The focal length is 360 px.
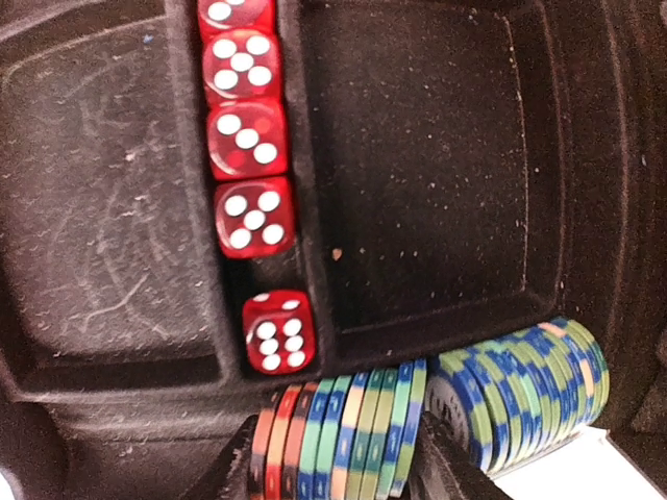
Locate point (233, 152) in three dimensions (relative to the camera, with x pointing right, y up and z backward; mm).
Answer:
(-20, 19, -68)

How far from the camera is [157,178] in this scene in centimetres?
7.9

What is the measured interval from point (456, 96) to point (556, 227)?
1.87 inches

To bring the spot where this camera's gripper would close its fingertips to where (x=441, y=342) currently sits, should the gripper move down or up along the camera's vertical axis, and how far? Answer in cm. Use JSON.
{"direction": "up", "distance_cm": 2.7}

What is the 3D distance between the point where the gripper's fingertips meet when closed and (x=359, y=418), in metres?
0.023

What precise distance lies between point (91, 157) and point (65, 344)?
5.6 centimetres

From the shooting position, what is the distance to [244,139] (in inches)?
2.63

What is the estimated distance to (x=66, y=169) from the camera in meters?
0.074

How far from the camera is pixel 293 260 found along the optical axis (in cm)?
8.9

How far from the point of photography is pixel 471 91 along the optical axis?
8.8cm

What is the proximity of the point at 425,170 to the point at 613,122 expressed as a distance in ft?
0.175

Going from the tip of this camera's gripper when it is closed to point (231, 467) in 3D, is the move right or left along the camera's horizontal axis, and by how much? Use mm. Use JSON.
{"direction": "left", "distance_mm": 24}

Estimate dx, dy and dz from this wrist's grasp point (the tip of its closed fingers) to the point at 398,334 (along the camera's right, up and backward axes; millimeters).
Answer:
(16, 29, -1)

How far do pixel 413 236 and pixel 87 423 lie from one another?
12.1 centimetres

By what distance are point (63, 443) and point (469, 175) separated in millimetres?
160

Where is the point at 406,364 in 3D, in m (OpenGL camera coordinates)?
(0.019, -0.030, -0.088)

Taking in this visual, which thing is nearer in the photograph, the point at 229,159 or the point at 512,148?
the point at 229,159

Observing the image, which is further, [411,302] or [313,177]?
[411,302]

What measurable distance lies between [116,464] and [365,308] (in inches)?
4.03

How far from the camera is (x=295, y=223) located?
3.13 inches

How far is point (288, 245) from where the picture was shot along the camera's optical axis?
0.076 m

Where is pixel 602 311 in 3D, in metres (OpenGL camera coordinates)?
(0.077, -0.018, -0.081)

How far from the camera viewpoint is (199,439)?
9.7 centimetres

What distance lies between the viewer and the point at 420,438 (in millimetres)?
76
